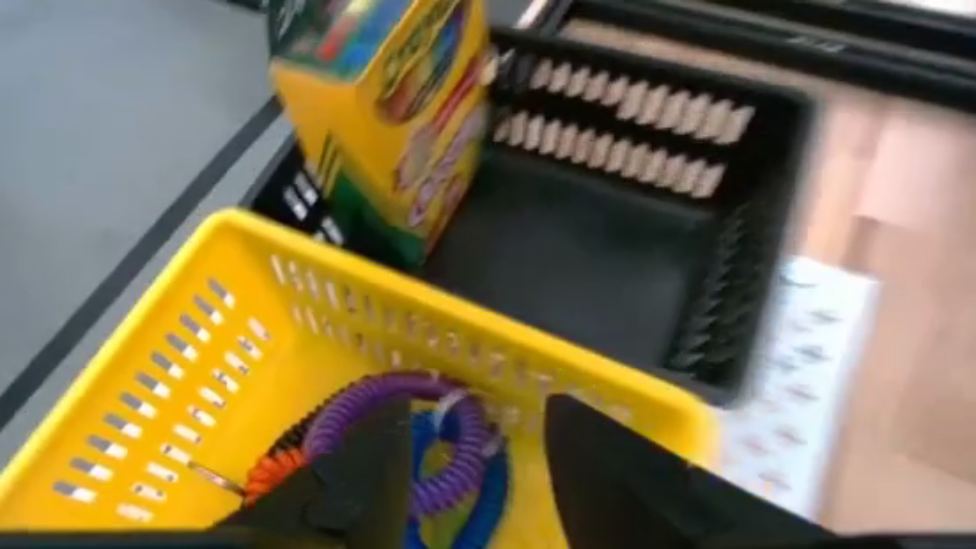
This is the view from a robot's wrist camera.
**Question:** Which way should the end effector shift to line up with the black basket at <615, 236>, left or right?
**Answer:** right

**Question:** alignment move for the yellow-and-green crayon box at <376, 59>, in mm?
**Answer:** left 24 mm, then up 69 mm

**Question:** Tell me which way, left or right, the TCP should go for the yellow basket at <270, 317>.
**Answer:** left

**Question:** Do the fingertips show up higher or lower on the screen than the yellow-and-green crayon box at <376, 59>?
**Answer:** lower

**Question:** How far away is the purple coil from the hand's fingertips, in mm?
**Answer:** 50 mm

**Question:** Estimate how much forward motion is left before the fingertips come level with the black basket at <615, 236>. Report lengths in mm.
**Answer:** 123 mm

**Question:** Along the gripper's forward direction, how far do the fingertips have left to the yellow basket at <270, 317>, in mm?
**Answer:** 97 mm

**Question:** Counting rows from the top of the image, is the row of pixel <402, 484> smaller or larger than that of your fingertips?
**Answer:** larger

